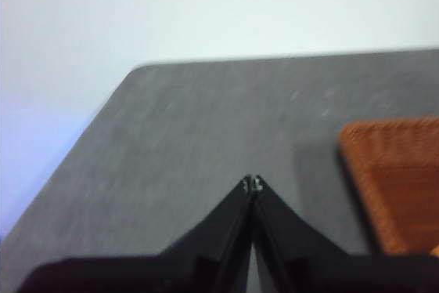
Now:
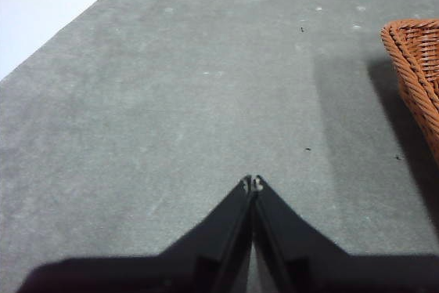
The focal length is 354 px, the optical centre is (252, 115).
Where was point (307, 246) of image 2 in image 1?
on the gripper
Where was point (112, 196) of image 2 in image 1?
hidden
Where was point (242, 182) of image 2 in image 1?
on the gripper
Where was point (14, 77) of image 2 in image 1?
[53, 183]
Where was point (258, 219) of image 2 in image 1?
on the gripper
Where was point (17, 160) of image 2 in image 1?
hidden
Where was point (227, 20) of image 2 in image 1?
[220, 113]
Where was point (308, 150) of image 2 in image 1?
hidden
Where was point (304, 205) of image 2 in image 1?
hidden
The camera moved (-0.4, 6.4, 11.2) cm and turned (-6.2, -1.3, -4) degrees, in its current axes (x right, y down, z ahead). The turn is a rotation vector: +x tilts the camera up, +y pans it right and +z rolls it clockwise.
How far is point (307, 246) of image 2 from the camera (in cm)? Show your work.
In image 1: it moves with the camera, so can't triangulate
Estimated depth ≈ 8.2 cm
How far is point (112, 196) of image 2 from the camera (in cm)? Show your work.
In image 1: hidden, so can't triangulate
Estimated depth ≈ 26.4 cm
